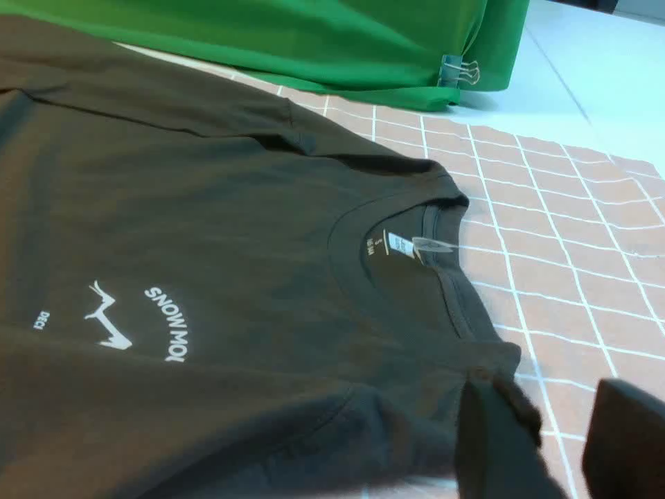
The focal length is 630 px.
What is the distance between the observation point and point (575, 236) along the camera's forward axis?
1.627ft

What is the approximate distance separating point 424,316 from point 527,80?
21.58 inches

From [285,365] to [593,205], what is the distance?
1.157ft

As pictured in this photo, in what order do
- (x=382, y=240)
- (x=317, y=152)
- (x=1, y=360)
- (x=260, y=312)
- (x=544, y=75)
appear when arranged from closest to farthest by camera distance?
(x=1, y=360), (x=260, y=312), (x=382, y=240), (x=317, y=152), (x=544, y=75)

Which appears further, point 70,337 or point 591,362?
point 591,362

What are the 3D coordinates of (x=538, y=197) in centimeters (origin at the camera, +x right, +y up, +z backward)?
(17.5, 4.4, -54.0)

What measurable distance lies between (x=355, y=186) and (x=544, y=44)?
2.124ft

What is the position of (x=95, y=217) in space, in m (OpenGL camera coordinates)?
(-0.148, 0.020, -0.390)

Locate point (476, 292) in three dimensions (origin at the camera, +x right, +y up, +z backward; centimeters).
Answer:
(9.1, -2.7, -40.0)

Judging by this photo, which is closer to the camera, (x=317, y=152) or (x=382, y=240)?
(x=382, y=240)

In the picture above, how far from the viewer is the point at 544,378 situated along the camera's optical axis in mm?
352

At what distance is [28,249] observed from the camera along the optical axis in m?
0.351

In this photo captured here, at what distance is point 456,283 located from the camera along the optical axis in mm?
403

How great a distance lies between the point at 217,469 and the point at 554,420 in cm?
17.6

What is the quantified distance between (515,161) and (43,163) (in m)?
0.406

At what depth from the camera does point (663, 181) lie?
61.3 cm

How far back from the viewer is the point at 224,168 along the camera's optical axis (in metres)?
0.470

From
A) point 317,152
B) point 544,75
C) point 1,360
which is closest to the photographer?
point 1,360

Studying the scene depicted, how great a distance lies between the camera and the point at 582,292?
1.419 ft

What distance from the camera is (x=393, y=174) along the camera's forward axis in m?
0.508

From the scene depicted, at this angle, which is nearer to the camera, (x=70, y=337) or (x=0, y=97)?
(x=70, y=337)

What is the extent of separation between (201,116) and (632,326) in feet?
1.182

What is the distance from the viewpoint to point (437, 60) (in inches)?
25.60
